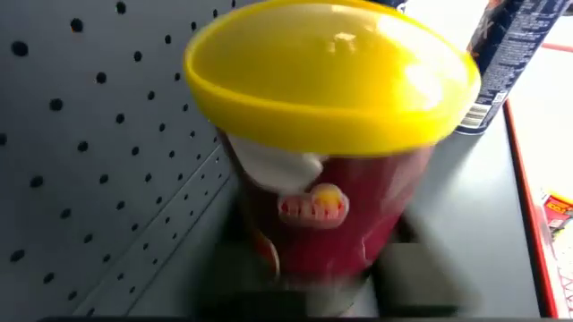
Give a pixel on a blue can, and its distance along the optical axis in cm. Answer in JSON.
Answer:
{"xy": [510, 62], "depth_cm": 28.2}

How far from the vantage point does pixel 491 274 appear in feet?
0.75

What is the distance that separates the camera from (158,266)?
0.23 m

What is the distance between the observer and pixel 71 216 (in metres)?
0.15

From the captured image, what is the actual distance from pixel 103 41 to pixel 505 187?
1.166 feet

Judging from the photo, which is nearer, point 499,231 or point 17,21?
point 17,21

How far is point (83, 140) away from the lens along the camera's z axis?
0.485 ft

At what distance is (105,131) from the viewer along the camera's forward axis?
0.518ft

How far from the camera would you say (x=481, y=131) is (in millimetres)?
346

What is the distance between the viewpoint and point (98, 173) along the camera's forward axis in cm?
16.1

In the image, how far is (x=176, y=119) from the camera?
0.21 meters

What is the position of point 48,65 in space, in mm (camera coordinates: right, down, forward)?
(-104, -45, 125)

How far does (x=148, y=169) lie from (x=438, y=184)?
0.885 ft

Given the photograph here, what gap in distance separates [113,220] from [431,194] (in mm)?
274

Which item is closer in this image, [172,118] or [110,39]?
[110,39]

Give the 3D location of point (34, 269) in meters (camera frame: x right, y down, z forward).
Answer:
(-0.125, 0.050, 0.142)

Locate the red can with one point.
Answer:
(331,215)

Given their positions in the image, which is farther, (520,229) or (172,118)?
(520,229)

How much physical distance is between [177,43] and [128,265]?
0.503ft
